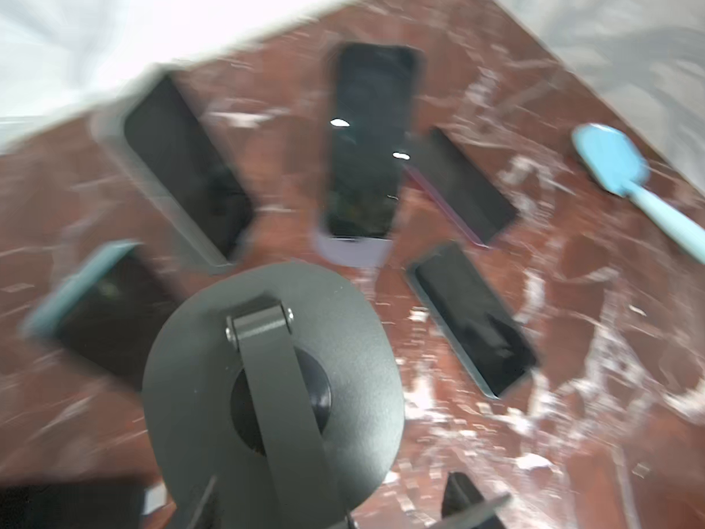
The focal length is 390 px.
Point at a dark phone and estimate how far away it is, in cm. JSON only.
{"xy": [488, 341], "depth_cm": 38.4}
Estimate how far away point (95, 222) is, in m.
0.40
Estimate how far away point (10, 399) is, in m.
0.33
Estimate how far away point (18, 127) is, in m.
0.44
